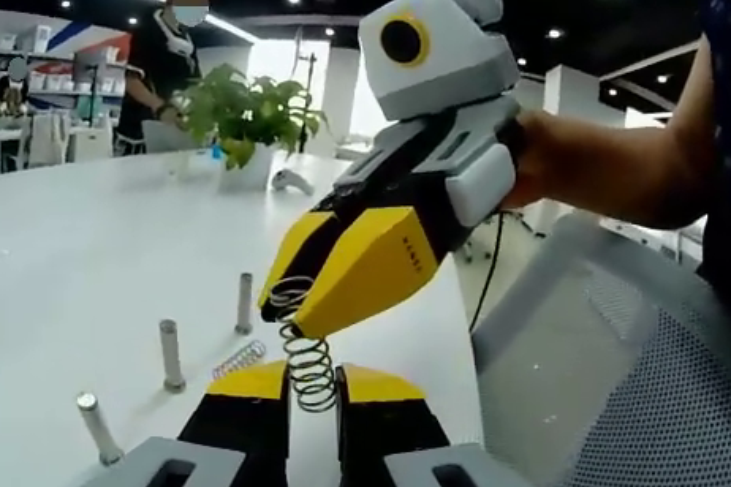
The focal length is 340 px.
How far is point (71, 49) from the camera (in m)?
3.295
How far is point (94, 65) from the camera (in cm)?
319.0
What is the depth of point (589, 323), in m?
0.199
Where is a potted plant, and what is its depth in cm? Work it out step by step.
Position in the image: (258, 116)
Edges: (217, 143), (299, 83)
Apparent size = √((299 − 217)² + (143 − 83)²) = 102 px
Physical size ≈ 24.9 cm
Distance = focal length × physical size / apparent size = 340 × 24.9 / 102 = 83.0 cm
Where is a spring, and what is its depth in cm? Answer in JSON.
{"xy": [255, 350], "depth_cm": 25.8}
